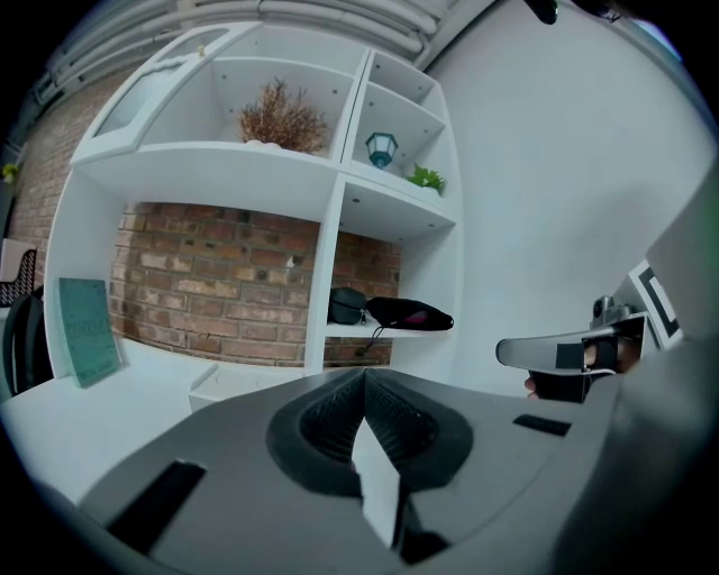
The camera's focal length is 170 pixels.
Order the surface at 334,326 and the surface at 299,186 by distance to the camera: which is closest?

surface at 334,326

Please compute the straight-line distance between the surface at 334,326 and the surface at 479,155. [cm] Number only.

49.1

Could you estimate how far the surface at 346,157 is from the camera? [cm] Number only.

24.7

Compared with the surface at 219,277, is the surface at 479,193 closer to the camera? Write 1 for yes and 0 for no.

1

